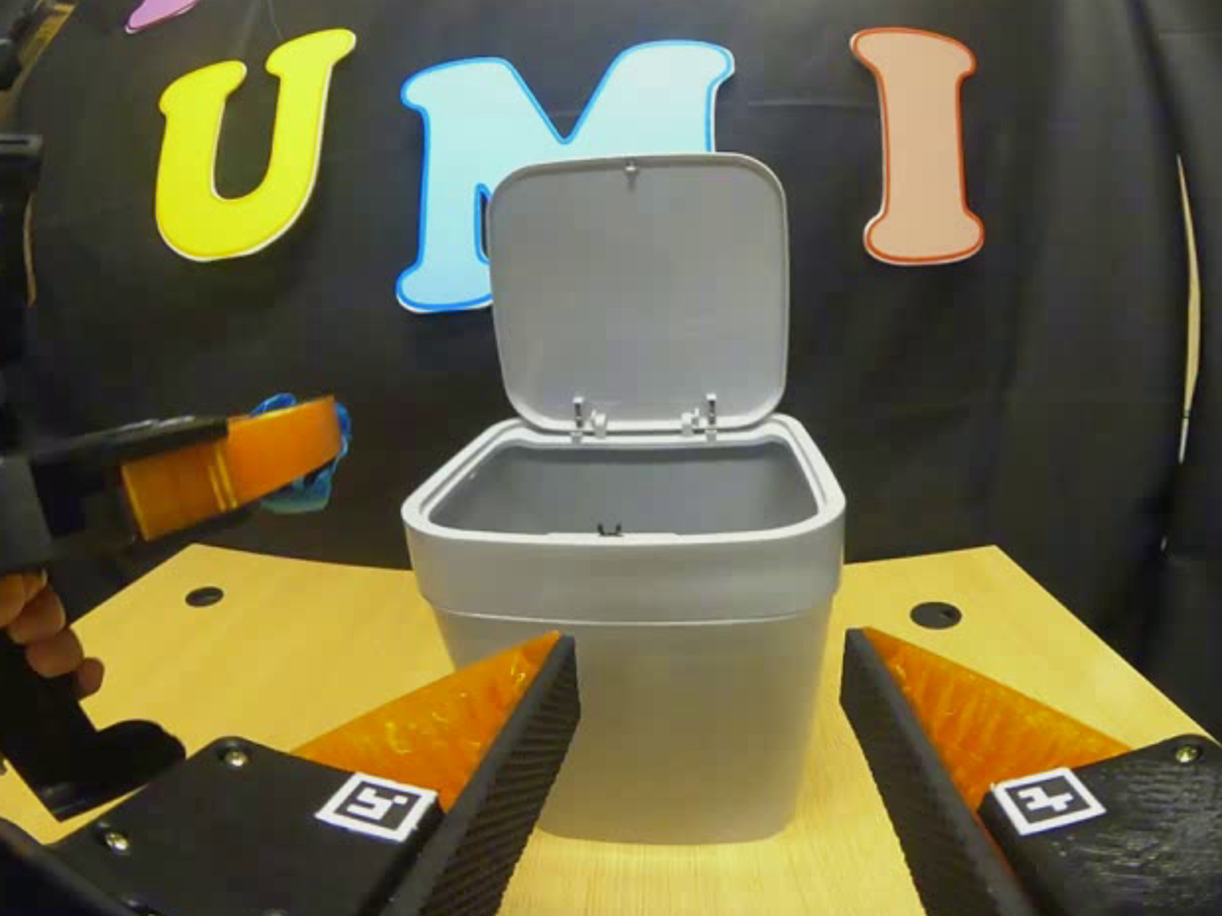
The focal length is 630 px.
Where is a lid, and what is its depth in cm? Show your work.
Location: (634, 243)
Endpoints: (494, 293), (786, 293)
Apparent size = 786 - 494 = 292 px
Actual size ≈ 18.5 cm
Depth = focal length × actual size / apparent size = 630 × 18.5 / 292 = 39.9 cm
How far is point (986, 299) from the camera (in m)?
0.65
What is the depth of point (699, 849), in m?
0.30
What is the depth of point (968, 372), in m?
0.67
